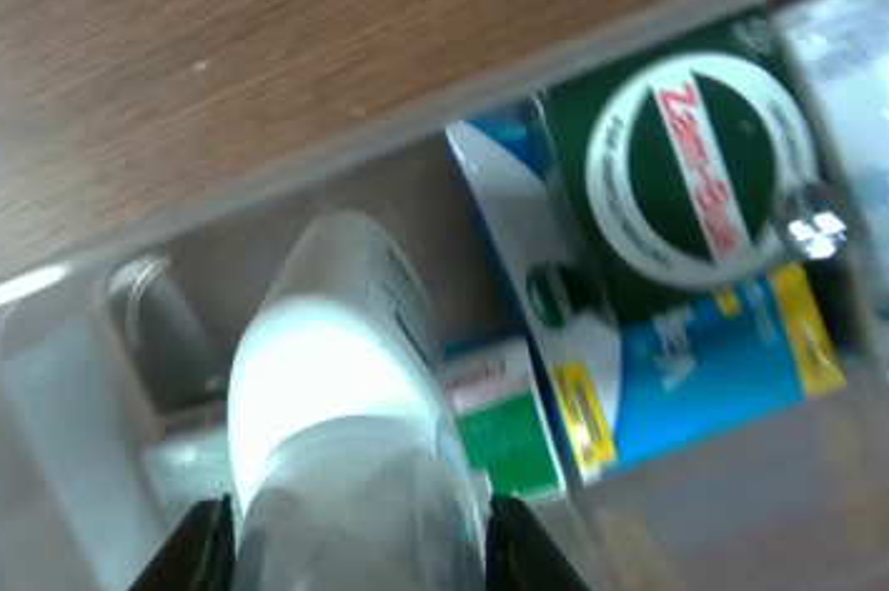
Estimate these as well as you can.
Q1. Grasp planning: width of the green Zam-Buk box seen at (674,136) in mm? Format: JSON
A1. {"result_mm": 62}

